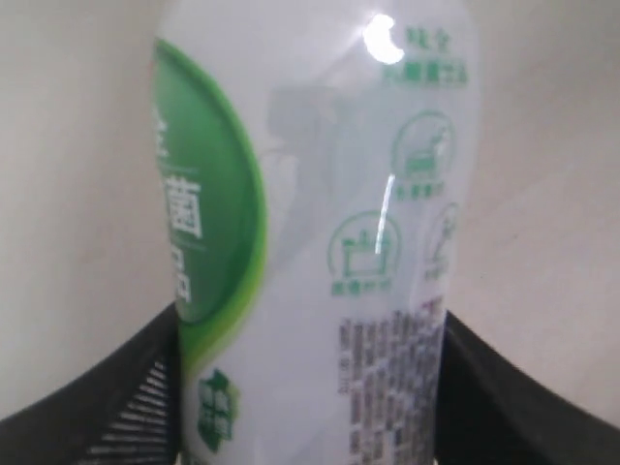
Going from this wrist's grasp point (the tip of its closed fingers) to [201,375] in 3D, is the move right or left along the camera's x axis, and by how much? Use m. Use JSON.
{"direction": "left", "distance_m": 0.020}

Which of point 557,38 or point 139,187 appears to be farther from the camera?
point 139,187

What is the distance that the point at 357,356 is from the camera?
7.7 centimetres

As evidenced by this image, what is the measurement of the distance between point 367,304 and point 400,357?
1.3 cm

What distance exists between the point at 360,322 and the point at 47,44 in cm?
13.0

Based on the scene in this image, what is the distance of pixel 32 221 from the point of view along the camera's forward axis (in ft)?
0.520

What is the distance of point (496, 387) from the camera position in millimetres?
81

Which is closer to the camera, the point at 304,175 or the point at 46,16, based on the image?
the point at 304,175

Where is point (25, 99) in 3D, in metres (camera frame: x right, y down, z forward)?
(-0.088, -0.035, 0.149)

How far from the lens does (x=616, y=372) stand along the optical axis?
152 mm

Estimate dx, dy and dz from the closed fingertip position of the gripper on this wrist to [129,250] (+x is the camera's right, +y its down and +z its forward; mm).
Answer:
(-61, -19, 38)

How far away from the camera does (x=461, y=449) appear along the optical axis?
0.297 feet

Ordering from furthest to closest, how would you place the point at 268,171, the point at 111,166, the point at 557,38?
the point at 111,166, the point at 557,38, the point at 268,171

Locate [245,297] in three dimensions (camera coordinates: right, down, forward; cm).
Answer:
(-1.0, 1.4, 7.5)

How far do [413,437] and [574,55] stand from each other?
0.109 meters

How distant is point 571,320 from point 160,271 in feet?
0.432

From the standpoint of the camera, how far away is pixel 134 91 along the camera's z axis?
0.146 metres

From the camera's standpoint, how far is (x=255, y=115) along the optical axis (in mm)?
69

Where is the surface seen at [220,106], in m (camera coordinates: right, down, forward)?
(-0.013, -0.015, 0.069)

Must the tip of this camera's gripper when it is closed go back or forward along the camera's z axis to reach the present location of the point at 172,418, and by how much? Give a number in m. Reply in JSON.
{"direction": "back", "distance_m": 0.022}

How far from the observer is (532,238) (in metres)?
0.145

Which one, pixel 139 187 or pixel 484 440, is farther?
pixel 139 187

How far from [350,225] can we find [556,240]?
9.9 cm

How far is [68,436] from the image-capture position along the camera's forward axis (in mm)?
63

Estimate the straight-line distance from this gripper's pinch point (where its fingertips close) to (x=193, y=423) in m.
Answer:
0.039

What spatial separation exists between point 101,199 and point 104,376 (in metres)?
0.087

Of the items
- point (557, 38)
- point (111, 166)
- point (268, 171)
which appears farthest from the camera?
point (111, 166)
